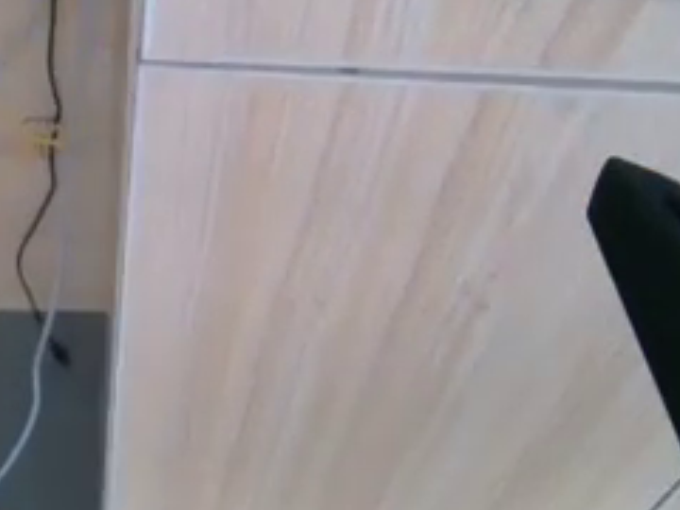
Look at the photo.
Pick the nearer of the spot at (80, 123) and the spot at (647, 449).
the spot at (647, 449)
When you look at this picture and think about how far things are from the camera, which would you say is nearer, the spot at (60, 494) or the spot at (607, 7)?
the spot at (607, 7)
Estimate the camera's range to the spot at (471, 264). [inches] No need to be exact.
22 inches
